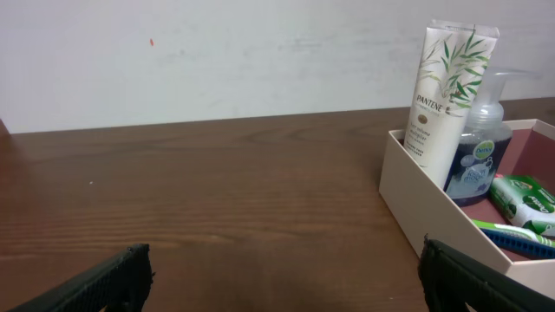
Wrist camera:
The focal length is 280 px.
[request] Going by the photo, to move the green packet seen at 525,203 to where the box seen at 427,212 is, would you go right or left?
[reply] left
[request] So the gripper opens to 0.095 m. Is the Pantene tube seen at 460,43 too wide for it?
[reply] No.
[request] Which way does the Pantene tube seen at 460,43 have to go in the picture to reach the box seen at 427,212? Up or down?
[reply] down
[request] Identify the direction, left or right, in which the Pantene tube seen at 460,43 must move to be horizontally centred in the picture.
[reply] left
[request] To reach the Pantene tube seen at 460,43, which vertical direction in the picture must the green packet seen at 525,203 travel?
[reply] up
